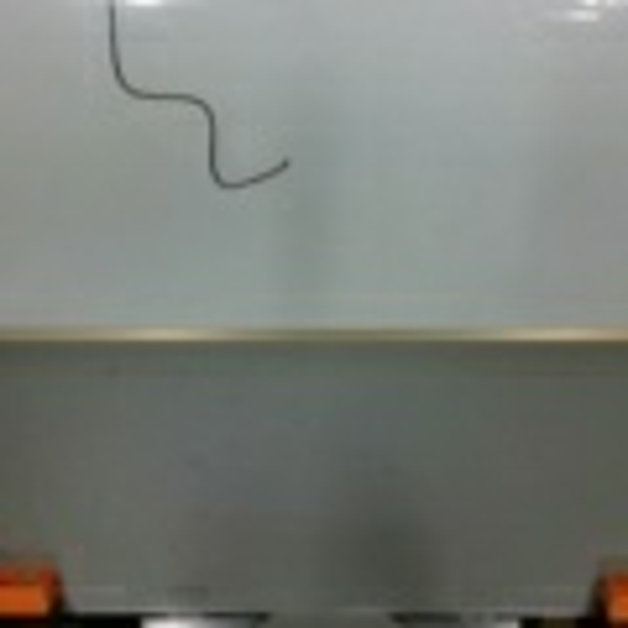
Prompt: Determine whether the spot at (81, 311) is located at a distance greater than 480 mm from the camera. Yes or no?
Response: no

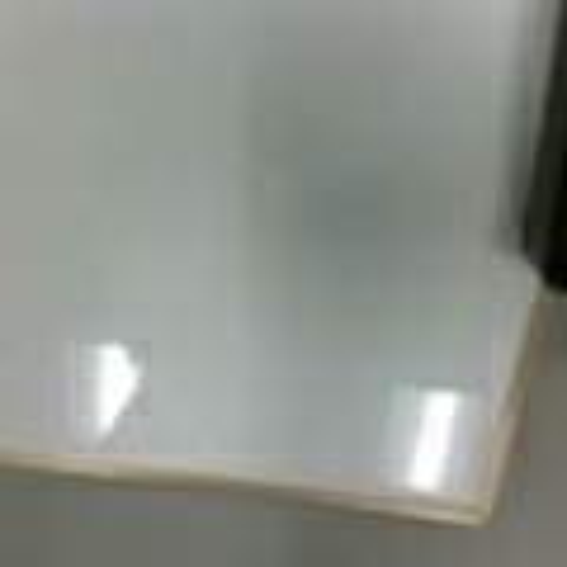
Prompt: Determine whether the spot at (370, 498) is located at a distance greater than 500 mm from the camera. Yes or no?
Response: no

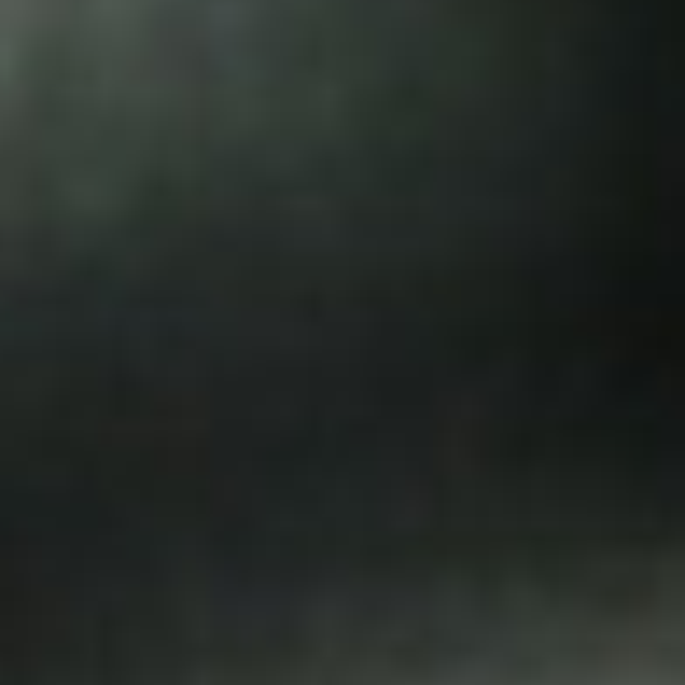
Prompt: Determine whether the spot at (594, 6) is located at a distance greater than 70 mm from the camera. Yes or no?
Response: no

